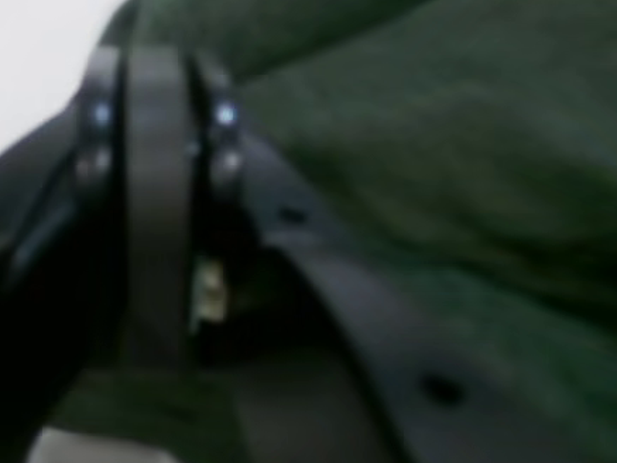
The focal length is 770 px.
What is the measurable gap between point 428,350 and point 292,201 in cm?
2.7

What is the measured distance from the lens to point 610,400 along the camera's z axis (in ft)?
0.568

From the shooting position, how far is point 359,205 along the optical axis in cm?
17.3

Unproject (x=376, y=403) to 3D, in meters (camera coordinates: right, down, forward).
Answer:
(0.005, 0.013, 0.066)

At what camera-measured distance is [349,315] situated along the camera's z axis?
0.073 metres

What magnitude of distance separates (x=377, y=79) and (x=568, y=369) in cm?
7.1

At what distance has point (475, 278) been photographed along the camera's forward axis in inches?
6.99

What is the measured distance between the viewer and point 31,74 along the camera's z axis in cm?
18.5

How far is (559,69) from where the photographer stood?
17.9 cm

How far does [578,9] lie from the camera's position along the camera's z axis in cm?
18.2

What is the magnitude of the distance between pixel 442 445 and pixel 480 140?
4.57 inches

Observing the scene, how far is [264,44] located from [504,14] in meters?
0.054

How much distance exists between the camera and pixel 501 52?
0.581 feet

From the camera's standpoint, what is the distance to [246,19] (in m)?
0.172

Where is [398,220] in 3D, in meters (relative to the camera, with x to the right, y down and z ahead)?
(0.018, -0.003, 0.174)

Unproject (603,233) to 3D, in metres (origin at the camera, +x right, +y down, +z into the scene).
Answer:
(0.058, -0.001, 0.172)
